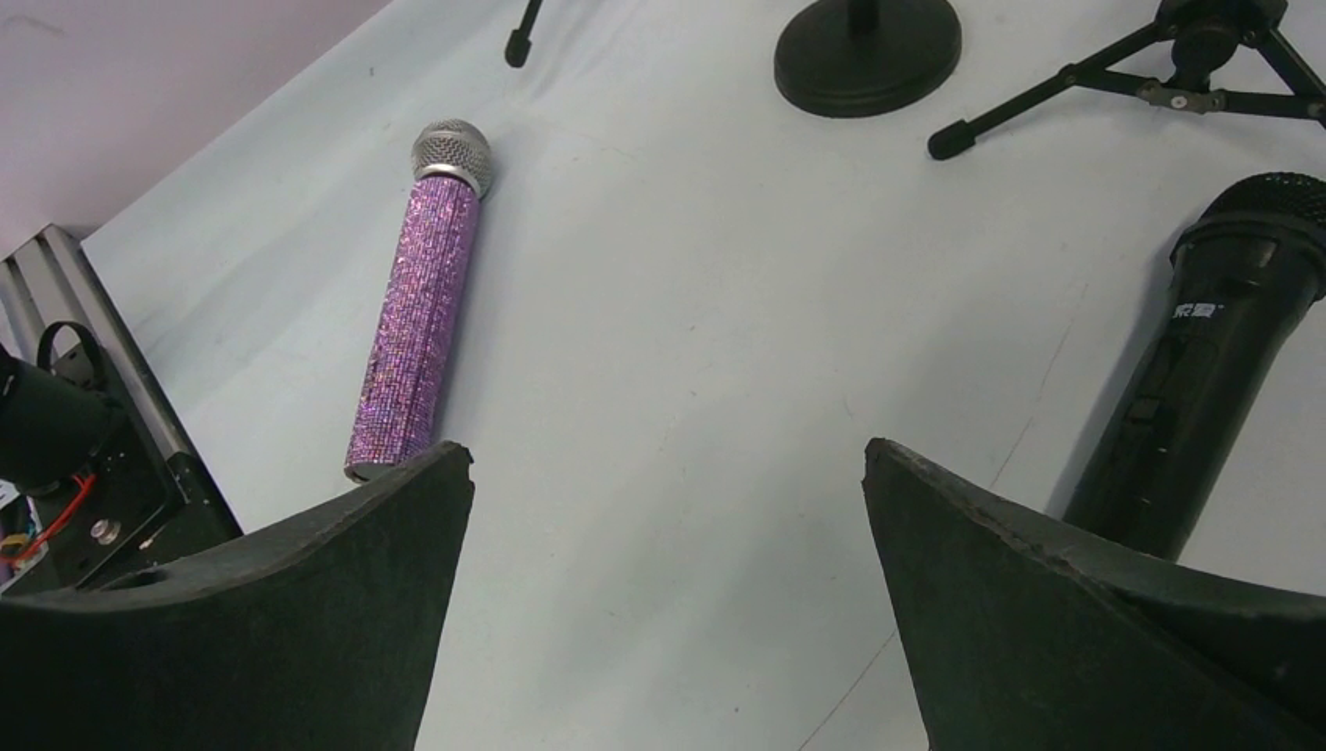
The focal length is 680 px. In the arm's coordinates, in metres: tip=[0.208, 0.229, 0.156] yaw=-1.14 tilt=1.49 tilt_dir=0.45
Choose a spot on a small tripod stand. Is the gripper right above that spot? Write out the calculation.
Small tripod stand: pixel (1207, 46)
Spot straight below the gripper: (773, 619)
Error right in the picture ≈ 0.210 m
Error up in the picture ≈ 0.198 m
Picture right, in the arm's axes = (cos(yaw), sin(yaw)) = (cos(-1.14), sin(-1.14)) = (0.418, -0.909)
Picture up, in the arm's axes = (-sin(yaw), cos(yaw)) = (0.909, 0.418)
Move = error right · picture right + error up · picture up = 0.210 · (0.418, -0.909) + 0.198 · (0.909, 0.418) = (0.268, -0.108) m
Target = tip + move = (0.208, 0.229) + (0.268, -0.108) = (0.476, 0.121) m
Length of the move = √(0.268² + (-0.108)²) = 0.289 m
Lined up (within 0.02 m)? 0.289 ≥ 0.02, so no
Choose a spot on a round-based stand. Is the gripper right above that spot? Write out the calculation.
Round-based stand: pixel (868, 53)
Spot straight below the gripper: (773, 619)
Error right in the picture ≈ 0.089 m
Error up in the picture ≈ 0.308 m
Picture right, in the arm's axes = (cos(yaw), sin(yaw)) = (cos(-1.14), sin(-1.14)) = (0.418, -0.909)
Picture up, in the arm's axes = (-sin(yaw), cos(yaw)) = (0.909, 0.418)
Move = error right · picture right + error up · picture up = 0.089 · (0.418, -0.909) + 0.308 · (0.909, 0.418) = (0.317, 0.048) m
Target = tip + move = (0.208, 0.229) + (0.317, 0.048) = (0.525, 0.277) m
Length of the move = √(0.317² + 0.048²) = 0.321 m
Lined up (within 0.02 m)? 0.321 ≥ 0.02, so no
